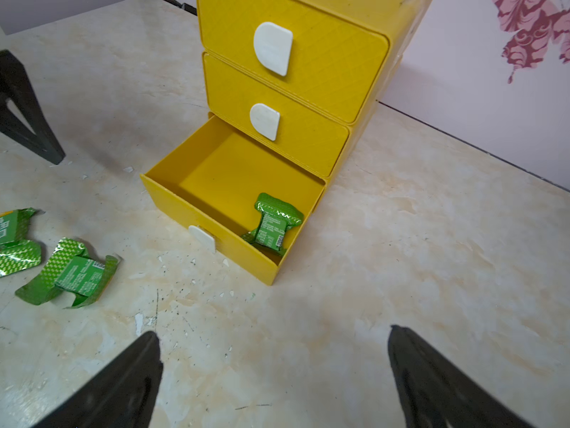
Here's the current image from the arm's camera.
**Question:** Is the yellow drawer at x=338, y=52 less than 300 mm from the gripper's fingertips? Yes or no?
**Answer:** Yes

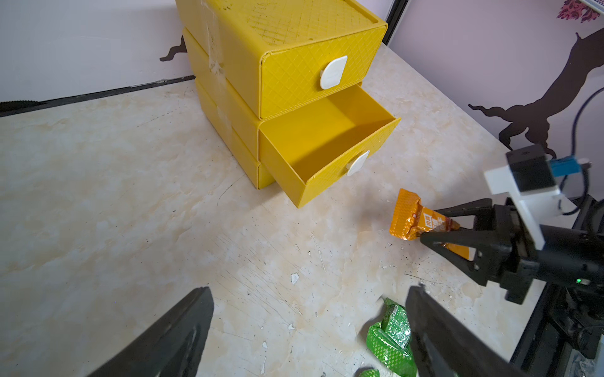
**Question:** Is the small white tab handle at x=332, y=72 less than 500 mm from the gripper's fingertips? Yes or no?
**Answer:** Yes

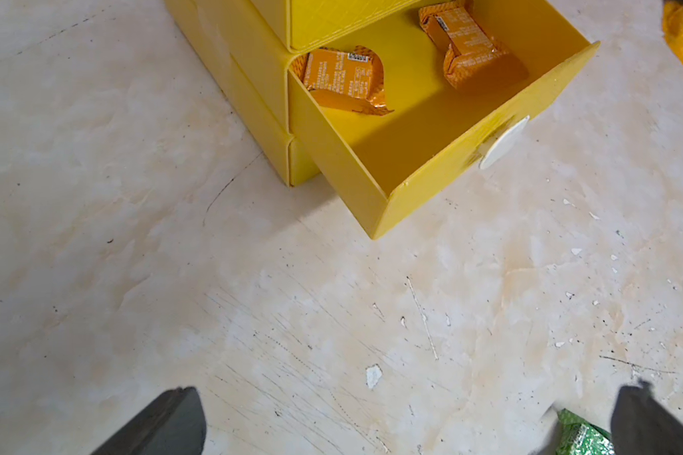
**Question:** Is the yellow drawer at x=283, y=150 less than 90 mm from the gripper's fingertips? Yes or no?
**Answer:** No

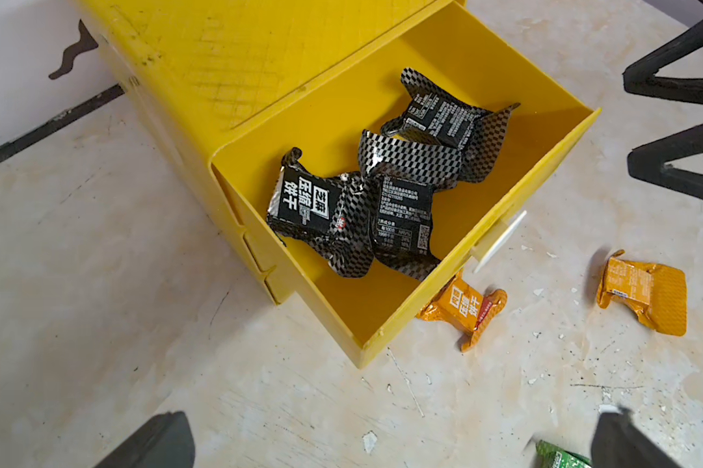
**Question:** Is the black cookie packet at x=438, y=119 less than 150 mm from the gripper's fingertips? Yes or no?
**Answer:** No

